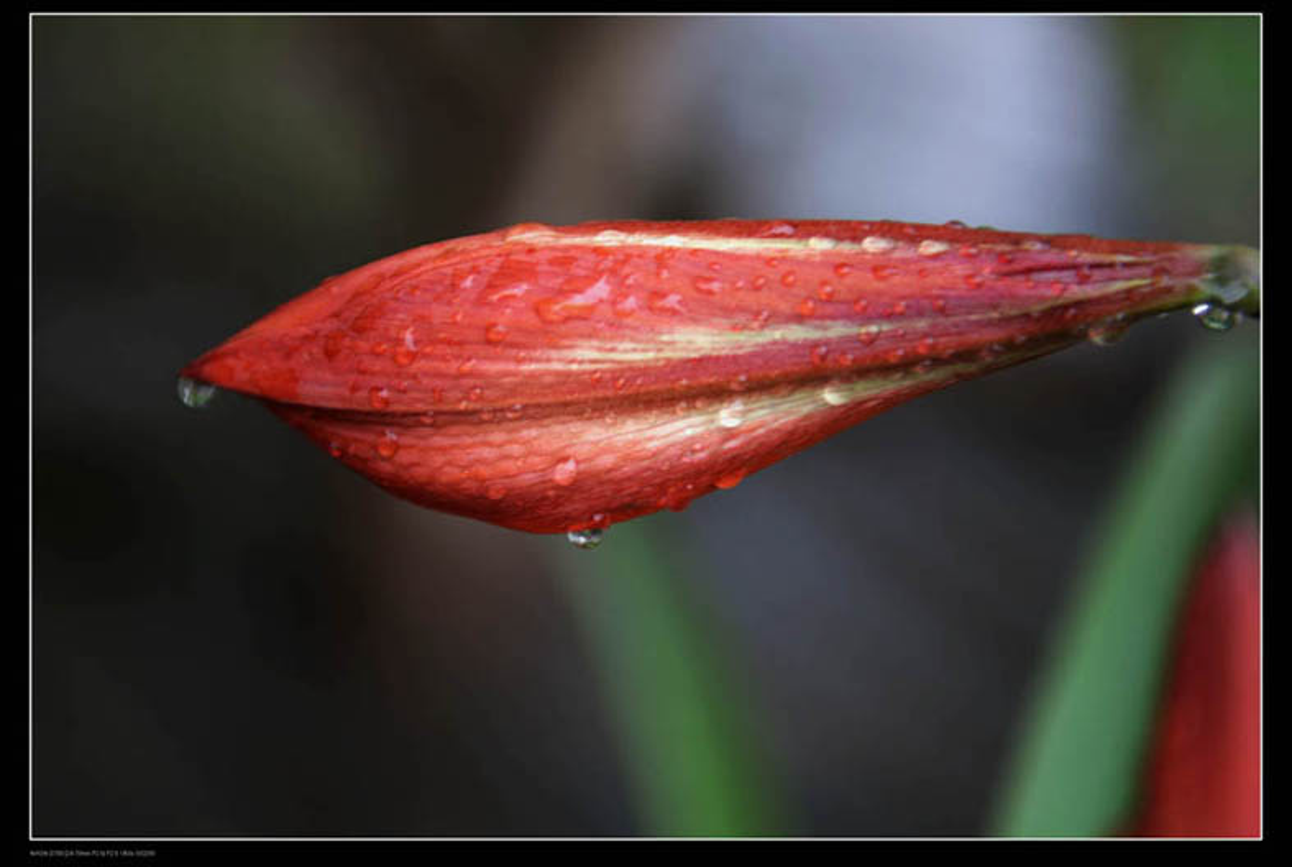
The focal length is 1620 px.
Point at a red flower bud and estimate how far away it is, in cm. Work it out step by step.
Position in the image: (675, 352)
Opposite edges: (191, 376), (1250, 278)
Size in pixels = sqrt((1250 - 191)**2 + (376 - 278)**2) = 1064 px
True size ~ 8.8 cm
Distance = focal length * true size / size in pixels = 1620 * 8.8 / 1064 = 13.4 cm
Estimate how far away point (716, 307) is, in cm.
13.4
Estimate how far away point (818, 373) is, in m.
0.134
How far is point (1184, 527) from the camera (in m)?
0.187
